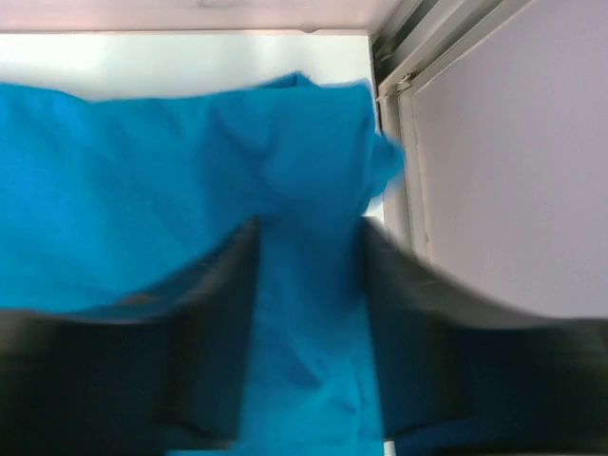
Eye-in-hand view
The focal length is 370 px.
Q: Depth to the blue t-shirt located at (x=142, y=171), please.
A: 165 mm.
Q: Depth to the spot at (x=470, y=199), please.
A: 183 mm.
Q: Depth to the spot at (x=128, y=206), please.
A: 165 mm.
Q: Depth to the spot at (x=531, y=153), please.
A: 146 mm.
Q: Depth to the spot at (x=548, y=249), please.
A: 144 mm.
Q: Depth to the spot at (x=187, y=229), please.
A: 166 mm.
